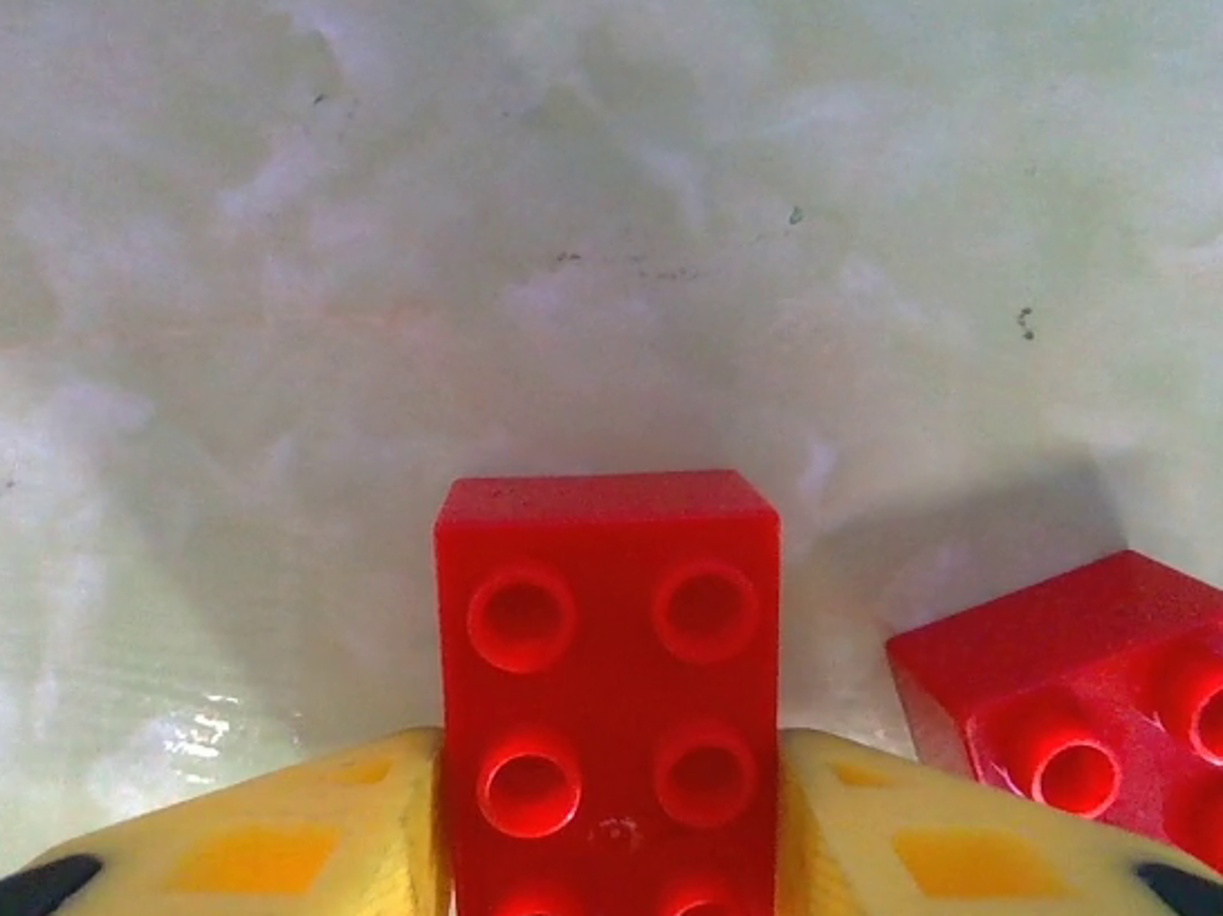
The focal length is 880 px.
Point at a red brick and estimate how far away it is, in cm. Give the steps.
Location: (609, 670)
Edges: (445, 726), (777, 726)
Apparent span = 777 − 445 = 332 px
Physical span ≈ 3.1 cm
Depth = focal length × physical span ÷ apparent span = 880 × 3.1 ÷ 332 = 8.2 cm
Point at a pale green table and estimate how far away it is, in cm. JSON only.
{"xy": [555, 171], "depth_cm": 9.2}
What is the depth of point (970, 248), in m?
0.096
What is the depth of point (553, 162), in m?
0.092
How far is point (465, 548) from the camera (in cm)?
7.9
